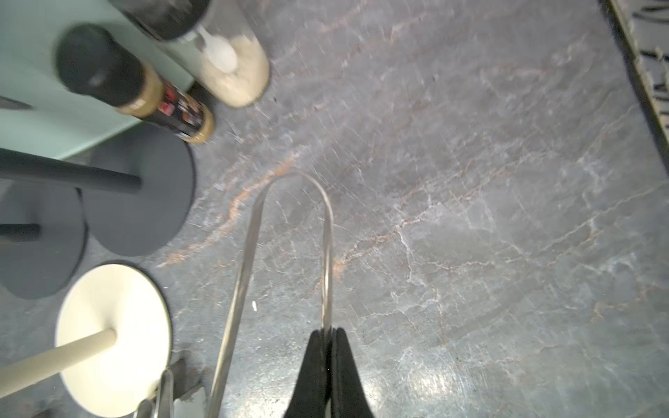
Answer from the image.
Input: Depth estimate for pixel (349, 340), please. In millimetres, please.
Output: Looks like 201 mm.
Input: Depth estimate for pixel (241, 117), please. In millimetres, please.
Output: Looks like 237 mm.
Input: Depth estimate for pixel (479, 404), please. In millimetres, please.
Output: Looks like 180 mm.
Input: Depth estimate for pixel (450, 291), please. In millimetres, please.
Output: Looks like 190 mm.
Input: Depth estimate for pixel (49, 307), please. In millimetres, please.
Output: Looks like 263 mm.
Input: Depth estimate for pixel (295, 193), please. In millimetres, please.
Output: Looks like 221 mm.
